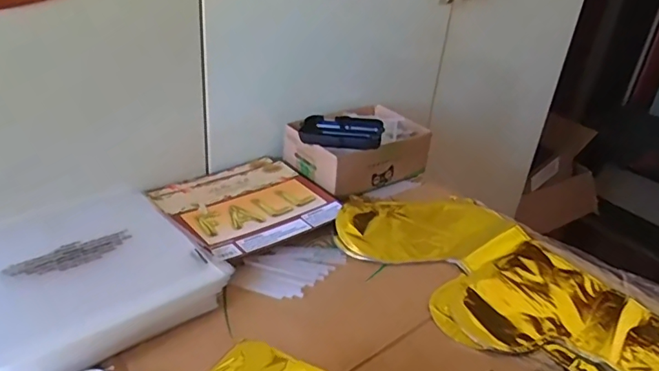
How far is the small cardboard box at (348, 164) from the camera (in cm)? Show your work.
Edges: (284, 159), (430, 130)
Real size ~ 22.0 cm
Apparent size = sqrt((430 - 284)**2 + (159 - 130)**2) = 149 px
Focal length ~ 510 px
Distance = focal length * real size / apparent size = 510 * 22.0 / 149 = 75.3 cm
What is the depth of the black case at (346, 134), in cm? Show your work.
Edges: (299, 128), (381, 135)
Real size ~ 11.0 cm
Apparent size = sqrt((381 - 299)**2 + (135 - 128)**2) = 82 px
Distance = focal length * real size / apparent size = 510 * 11.0 / 82 = 68.4 cm
